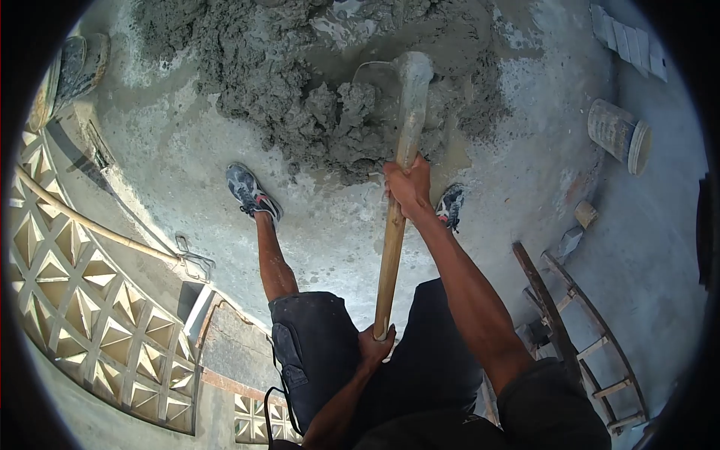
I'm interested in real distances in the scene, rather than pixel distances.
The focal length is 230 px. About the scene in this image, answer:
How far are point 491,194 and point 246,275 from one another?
3.985 feet

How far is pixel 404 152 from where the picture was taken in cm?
36.9

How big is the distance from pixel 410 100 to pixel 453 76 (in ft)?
1.172

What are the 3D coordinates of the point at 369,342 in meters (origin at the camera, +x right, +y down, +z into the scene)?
(0.016, 0.260, 0.494)

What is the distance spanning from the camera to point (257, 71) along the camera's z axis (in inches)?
15.43

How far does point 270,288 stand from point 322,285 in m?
0.566

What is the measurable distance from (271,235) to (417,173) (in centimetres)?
52.7

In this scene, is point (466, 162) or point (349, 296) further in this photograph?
point (349, 296)

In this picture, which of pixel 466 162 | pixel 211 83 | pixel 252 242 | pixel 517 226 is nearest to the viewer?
pixel 211 83

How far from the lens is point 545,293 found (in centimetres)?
89.7

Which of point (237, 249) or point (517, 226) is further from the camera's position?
point (517, 226)

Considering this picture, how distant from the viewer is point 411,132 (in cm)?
34.5

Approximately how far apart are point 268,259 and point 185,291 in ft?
2.796

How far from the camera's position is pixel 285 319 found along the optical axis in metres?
0.503

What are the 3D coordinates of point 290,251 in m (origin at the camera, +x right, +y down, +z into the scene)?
(-0.311, 0.085, 0.949)

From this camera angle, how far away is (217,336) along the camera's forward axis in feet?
3.158

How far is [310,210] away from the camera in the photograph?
32.89 inches

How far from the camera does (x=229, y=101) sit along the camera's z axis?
459mm

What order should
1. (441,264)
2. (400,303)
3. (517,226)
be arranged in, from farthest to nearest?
1. (400,303)
2. (517,226)
3. (441,264)

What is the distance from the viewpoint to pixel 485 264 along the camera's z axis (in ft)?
4.264

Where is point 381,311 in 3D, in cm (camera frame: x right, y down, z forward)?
(4.1, 17.5, 48.4)

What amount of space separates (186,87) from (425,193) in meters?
0.770

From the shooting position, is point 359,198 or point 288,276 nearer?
point 288,276
